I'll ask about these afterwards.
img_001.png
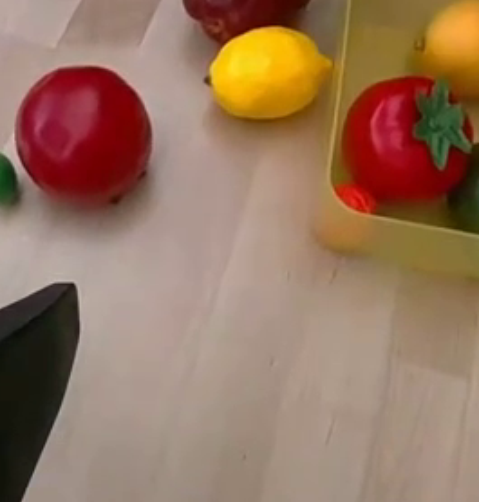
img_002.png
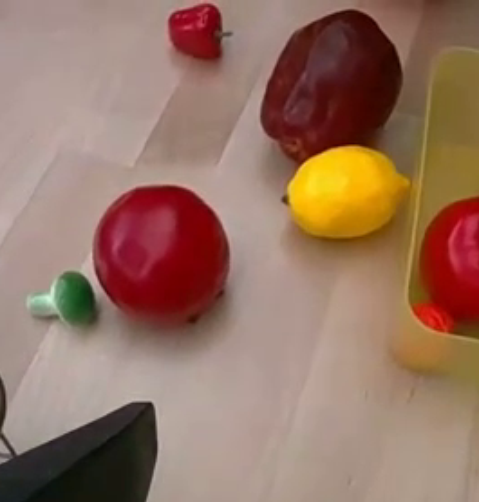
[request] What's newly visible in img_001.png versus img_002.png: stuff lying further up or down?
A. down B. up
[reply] A. down
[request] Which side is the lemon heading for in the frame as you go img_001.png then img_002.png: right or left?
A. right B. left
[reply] A. right
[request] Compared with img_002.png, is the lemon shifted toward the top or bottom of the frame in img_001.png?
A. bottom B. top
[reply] B. top
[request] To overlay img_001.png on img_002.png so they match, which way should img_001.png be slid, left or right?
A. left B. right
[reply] B. right
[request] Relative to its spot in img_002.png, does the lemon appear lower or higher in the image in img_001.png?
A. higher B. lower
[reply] A. higher
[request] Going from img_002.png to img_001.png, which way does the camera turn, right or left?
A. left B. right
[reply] B. right
